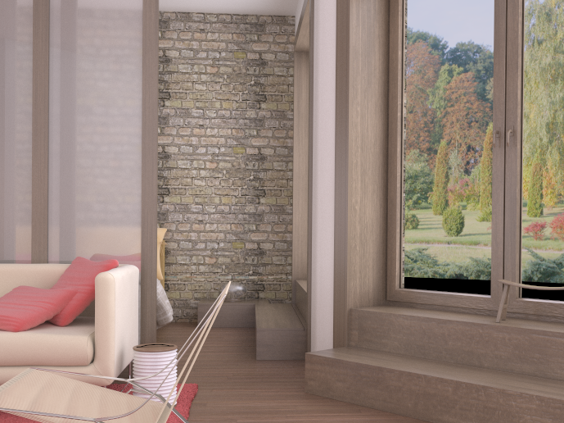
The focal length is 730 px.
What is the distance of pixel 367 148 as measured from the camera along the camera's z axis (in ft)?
15.6

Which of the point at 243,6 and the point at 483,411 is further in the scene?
the point at 243,6

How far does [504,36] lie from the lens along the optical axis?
4.26 metres

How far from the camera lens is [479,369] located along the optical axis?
3852 mm

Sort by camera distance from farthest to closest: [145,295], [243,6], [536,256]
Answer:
1. [243,6]
2. [145,295]
3. [536,256]

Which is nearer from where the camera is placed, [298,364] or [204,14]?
[298,364]

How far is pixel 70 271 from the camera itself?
14.5ft

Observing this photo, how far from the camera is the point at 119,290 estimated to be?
392 cm

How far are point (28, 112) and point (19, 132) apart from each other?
0.14 meters

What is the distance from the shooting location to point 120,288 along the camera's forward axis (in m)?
3.97

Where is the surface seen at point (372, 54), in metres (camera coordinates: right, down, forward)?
(0.60, -1.03, 4.80)

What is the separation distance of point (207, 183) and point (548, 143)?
4.29 m

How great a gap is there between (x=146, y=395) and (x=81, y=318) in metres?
0.78

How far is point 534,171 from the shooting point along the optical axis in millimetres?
4114

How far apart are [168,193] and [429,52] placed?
3.77 m

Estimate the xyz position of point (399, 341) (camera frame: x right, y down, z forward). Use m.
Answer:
(0.71, 0.78, 4.33)

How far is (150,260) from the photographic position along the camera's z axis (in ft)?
15.8

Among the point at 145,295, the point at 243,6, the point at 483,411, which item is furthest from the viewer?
the point at 243,6

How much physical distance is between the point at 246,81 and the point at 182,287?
7.44 feet

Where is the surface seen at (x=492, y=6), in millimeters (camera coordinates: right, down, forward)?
(1263, -1225, 4345)

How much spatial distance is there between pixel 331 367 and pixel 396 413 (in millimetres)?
517

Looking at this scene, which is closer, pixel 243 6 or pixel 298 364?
pixel 298 364

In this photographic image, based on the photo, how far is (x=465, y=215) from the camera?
4.44m
